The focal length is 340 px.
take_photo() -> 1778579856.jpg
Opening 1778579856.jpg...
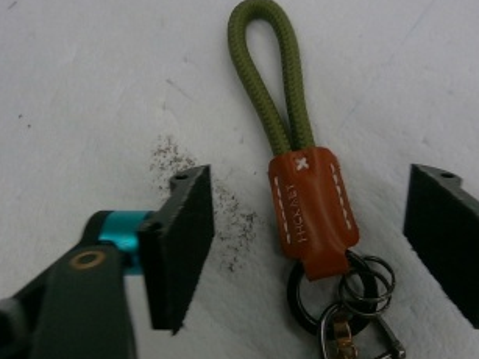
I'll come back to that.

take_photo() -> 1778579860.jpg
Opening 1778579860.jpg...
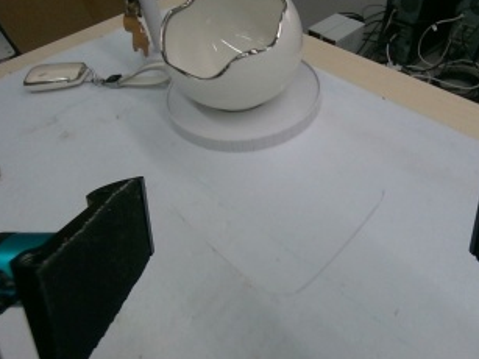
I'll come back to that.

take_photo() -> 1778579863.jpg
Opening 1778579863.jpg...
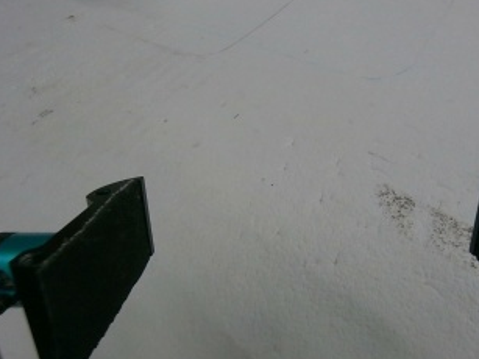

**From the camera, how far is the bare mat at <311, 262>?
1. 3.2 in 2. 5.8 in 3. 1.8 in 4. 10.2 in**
2

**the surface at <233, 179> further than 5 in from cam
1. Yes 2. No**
1

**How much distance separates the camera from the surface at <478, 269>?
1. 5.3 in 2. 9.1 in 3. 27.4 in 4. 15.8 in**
1

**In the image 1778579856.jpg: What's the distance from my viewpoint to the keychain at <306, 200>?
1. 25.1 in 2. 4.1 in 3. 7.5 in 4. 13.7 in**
2

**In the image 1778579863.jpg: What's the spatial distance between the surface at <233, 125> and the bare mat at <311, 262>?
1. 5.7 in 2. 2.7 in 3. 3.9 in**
3

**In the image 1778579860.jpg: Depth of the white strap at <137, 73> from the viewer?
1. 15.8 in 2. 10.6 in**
1

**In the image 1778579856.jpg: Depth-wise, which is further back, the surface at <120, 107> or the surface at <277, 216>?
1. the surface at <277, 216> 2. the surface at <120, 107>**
2

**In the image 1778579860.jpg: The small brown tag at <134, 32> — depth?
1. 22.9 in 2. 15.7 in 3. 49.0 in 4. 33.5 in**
2

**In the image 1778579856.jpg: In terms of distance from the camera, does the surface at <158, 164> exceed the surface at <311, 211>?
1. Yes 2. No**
1

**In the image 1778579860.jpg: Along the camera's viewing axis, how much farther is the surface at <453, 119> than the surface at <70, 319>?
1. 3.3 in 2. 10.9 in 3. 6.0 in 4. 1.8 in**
2

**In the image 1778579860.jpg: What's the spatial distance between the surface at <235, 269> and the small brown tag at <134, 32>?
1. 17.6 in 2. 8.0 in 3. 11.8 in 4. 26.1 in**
3

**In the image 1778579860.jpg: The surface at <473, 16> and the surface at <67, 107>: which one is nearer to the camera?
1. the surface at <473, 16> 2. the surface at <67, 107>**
2

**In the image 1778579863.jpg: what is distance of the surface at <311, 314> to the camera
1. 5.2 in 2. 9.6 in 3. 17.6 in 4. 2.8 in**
1

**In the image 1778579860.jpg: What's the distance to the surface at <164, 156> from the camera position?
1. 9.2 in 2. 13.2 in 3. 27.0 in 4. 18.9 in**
2

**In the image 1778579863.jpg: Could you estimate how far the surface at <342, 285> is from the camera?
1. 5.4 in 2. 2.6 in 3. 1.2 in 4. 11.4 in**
1

